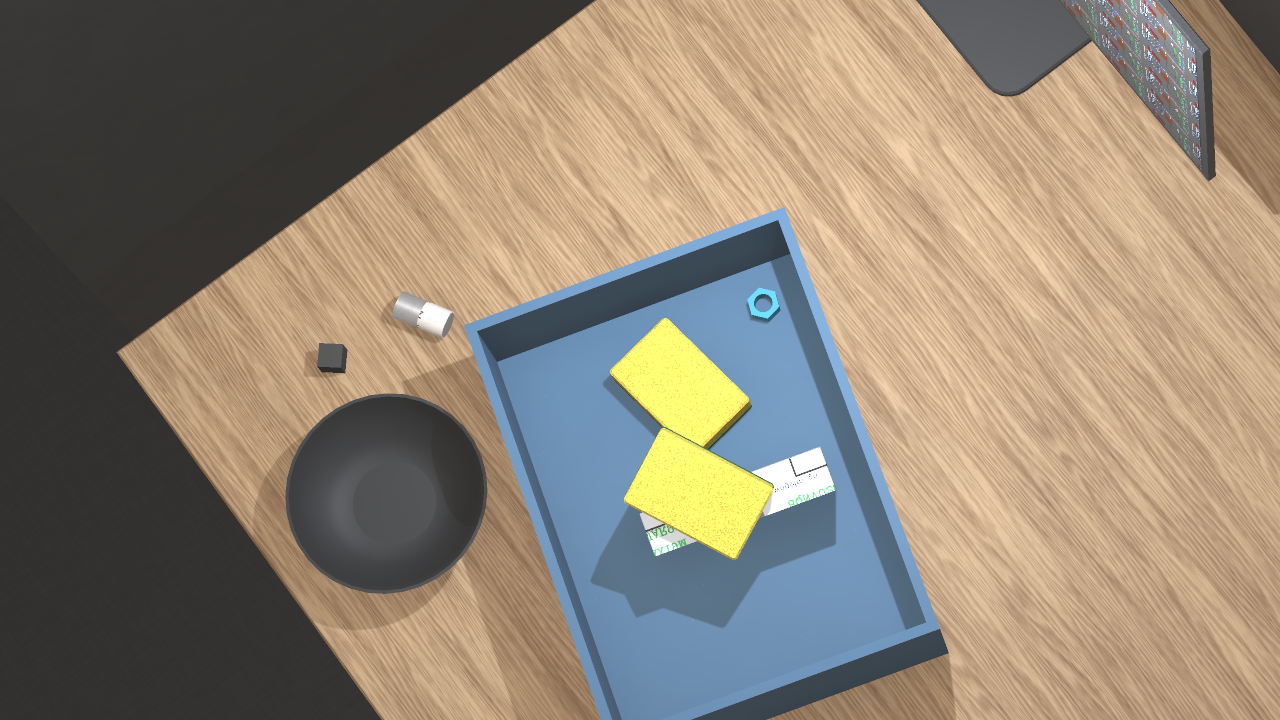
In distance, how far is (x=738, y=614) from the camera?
4384mm

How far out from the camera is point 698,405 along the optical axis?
4404mm

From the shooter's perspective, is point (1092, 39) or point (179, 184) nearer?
point (1092, 39)

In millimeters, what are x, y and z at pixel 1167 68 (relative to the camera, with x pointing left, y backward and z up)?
(-437, -4108, 241)

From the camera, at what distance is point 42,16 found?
4462mm

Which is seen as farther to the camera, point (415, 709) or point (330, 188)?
point (330, 188)

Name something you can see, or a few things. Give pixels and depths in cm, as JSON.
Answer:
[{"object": "bowl", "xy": [386, 493], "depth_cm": 444.8}, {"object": "block", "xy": [332, 358], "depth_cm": 446.5}]

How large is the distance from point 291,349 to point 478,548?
0.26 metres

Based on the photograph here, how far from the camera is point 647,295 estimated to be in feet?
14.52

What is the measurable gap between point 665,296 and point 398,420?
0.26m

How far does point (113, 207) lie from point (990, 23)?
0.98 m

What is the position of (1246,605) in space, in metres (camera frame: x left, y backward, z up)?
(-0.530, -4.333, -0.214)

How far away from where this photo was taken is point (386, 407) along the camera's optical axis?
4.44 meters

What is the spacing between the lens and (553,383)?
445.4cm

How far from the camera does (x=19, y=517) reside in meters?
5.47

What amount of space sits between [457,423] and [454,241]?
0.19m

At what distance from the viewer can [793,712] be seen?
14.306 feet
